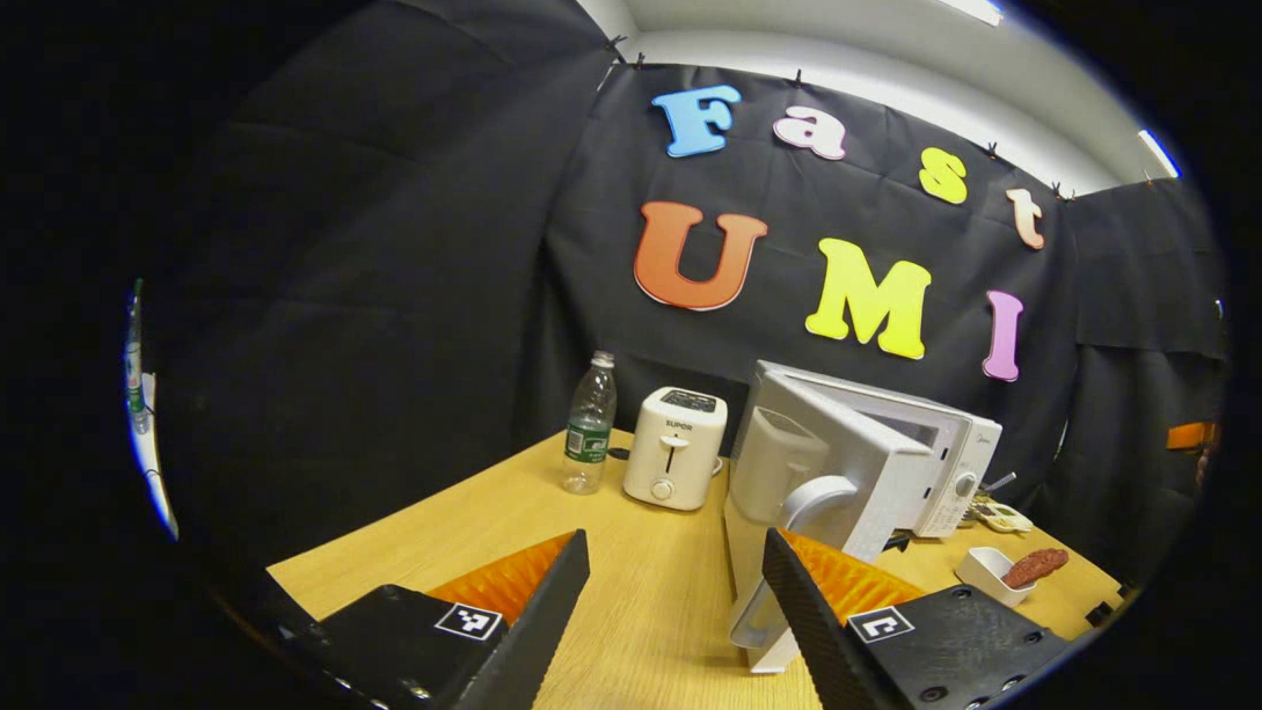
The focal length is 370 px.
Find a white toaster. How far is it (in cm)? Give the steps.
Position in the image: (679, 422)
Edges: (633, 437), (717, 458)
Size in the image = √((717 - 633)² + (458 - 437)²) = 87 px
Actual size ≈ 11.6 cm
Distance from the camera = focal length · actual size / size in the image = 370 · 11.6 / 87 = 49.3 cm
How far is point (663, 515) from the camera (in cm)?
45.6
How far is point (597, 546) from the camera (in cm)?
35.1
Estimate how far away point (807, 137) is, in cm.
83.4
